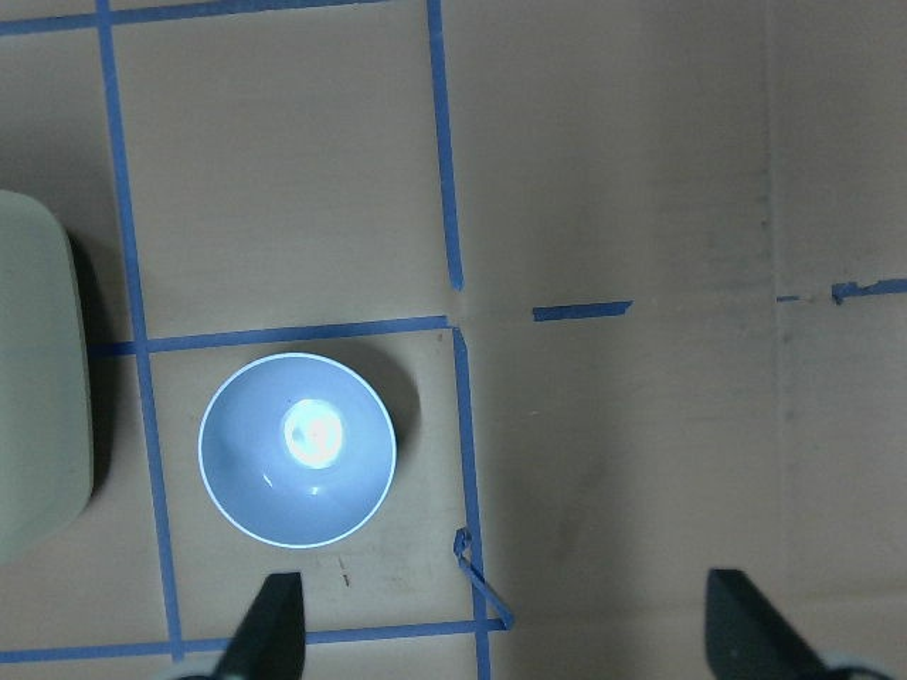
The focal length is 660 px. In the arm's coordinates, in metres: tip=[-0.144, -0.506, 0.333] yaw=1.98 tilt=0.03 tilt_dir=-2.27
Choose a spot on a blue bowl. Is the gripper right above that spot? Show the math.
Blue bowl: pixel (298, 445)
Spot straight below the gripper: (479, 381)
Offset right in the image ~ -0.138 m
Offset up in the image ~ -0.048 m
Image right, in the arm's axes = (cos(yaw), sin(yaw)) = (cos(1.98), sin(1.98)) = (-0.398, 0.917)
Image up, in the arm's axes = (-sin(yaw), cos(yaw)) = (-0.917, -0.398)
Move = offset right * image right + offset up * image up = -0.138 * (-0.398, 0.917) + (-0.048) * (-0.917, -0.398) = (0.099, -0.107) m
Target = tip + move = (-0.144, -0.506) + (0.099, -0.107) = (-0.045, -0.613) m
Distance to move = sqrt(0.099**2 + (-0.107)**2) = 0.146 m
Lined up (within 0.02 m)? 0.146 >= 0.02, so no
